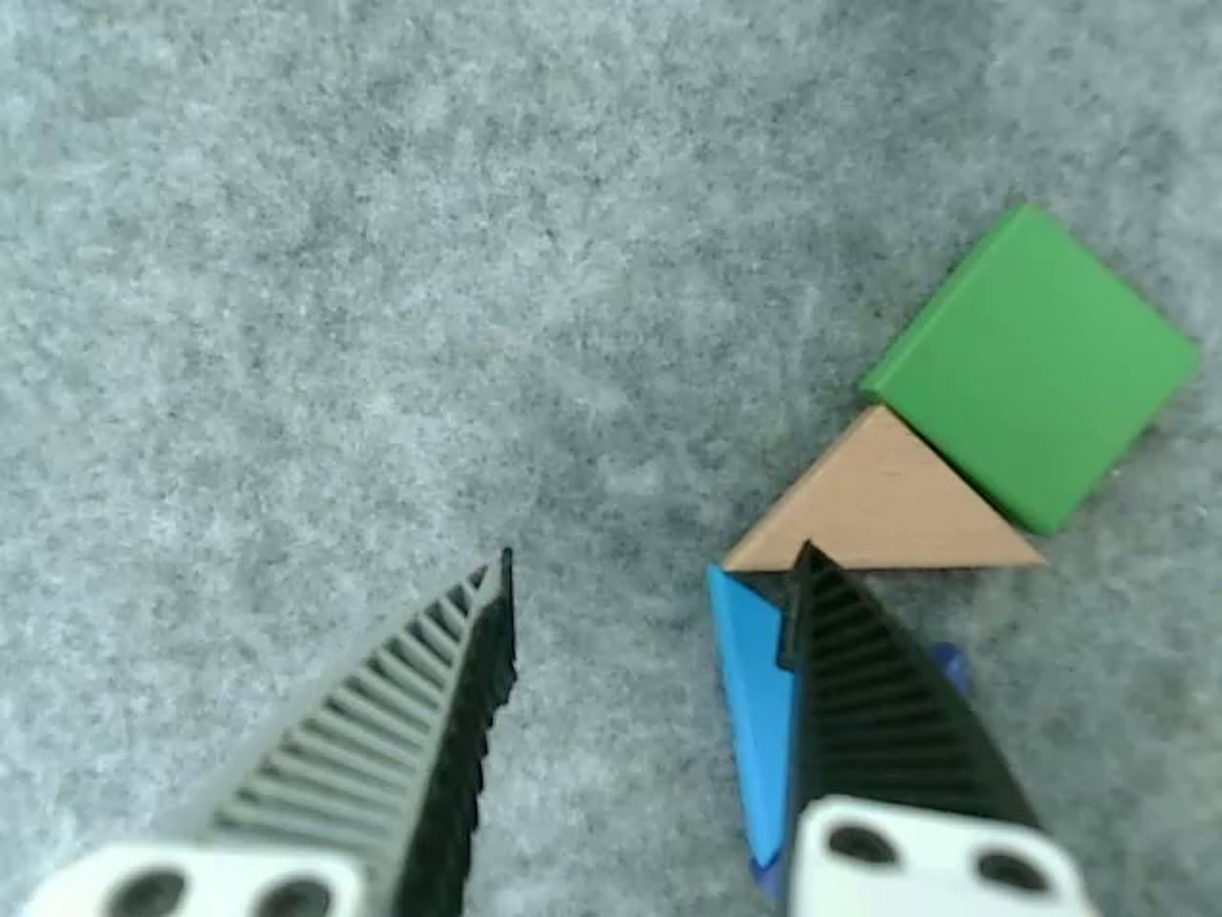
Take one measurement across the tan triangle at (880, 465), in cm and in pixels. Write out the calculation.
True size ≈ 2.4 cm
Edges: (879, 405), (882, 568)
Size in pixels = √((882 - 879)² + (568 - 405)²) = 163 px
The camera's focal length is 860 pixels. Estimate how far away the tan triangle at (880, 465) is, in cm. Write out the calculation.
Depth = focal length × true size / size in pixels = 860 × 2.4 / 163 = 12.7 cm
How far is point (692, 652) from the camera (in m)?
0.14
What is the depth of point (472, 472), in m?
0.14
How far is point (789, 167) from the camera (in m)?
0.13
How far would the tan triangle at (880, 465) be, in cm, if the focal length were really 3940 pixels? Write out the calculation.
Depth = focal length × true size / size in pixels = 3940 × 2.4 / 163 = 58.0 cm
